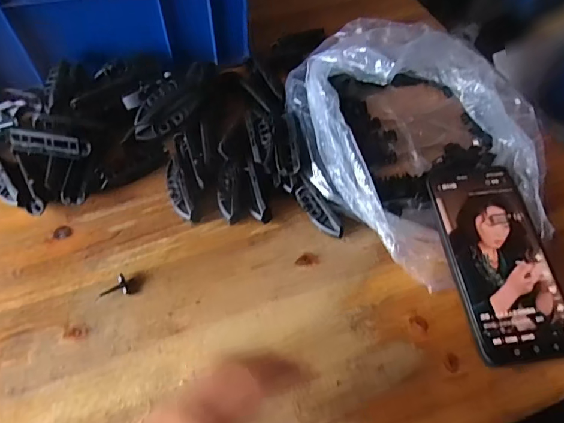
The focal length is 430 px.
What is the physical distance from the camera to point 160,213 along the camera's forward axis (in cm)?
39.8

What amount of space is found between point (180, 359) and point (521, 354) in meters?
0.253

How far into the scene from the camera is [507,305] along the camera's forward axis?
0.336m

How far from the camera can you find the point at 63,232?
1.259 ft

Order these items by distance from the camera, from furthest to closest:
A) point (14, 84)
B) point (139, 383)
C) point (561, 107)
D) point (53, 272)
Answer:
point (561, 107) > point (14, 84) > point (53, 272) > point (139, 383)

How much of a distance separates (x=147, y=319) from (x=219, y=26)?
0.318 metres

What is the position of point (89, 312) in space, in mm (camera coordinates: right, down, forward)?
(-155, 81, 343)

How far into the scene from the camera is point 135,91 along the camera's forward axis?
17.02 inches

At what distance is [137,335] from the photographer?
0.334 metres

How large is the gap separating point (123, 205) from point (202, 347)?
157 millimetres

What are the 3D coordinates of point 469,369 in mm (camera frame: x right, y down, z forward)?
(137, 116, 319)

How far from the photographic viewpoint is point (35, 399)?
0.306 m

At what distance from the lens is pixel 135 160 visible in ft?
1.367

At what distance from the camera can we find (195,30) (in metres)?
0.469

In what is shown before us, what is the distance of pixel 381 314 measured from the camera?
34.5cm

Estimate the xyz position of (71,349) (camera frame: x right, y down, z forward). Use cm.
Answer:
(-16.1, 10.5, 32.6)

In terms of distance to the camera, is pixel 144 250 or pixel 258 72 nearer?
pixel 144 250

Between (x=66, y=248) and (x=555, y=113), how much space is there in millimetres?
868

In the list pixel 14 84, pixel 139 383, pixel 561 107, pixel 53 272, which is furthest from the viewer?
pixel 561 107

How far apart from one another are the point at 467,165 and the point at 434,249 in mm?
99

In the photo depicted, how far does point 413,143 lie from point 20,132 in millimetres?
381

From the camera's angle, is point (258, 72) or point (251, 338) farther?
point (258, 72)
